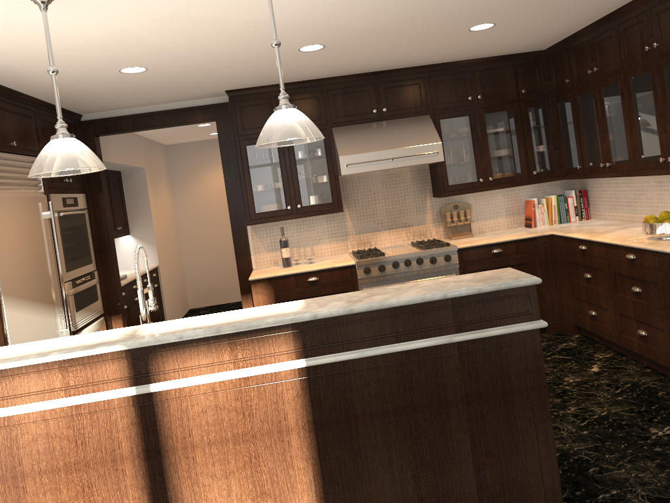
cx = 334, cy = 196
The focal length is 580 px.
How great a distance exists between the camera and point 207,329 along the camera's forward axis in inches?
91.1

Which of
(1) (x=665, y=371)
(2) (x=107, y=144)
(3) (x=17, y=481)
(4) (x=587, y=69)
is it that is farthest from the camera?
(2) (x=107, y=144)

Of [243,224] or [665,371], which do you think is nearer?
[665,371]

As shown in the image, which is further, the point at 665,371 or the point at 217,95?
the point at 217,95

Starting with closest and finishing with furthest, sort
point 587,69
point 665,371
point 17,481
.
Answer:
point 17,481 → point 665,371 → point 587,69

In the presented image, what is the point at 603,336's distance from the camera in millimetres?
4589

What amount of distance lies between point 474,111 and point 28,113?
3.81 m

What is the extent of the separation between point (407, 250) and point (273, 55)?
217 centimetres

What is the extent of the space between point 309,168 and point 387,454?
3.29 meters

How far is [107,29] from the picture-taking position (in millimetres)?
3110

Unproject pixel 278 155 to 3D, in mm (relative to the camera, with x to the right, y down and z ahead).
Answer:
(-523, -381, 5340)

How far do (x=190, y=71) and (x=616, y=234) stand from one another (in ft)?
11.5

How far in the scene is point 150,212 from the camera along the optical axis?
7.49 m

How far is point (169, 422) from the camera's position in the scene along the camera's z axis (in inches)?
91.4

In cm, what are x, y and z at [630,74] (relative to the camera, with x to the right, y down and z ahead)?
(218, -90, 426)

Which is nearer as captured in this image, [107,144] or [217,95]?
[217,95]

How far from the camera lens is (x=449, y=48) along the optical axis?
4815mm

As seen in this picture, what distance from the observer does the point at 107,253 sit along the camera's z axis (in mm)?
5509

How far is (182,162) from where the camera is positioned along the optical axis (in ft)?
29.6

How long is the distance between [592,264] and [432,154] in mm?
1588

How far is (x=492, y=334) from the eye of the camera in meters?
2.39

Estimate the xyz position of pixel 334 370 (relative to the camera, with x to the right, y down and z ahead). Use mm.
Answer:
(-1, 708, 2361)

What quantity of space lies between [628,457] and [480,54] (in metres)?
3.53
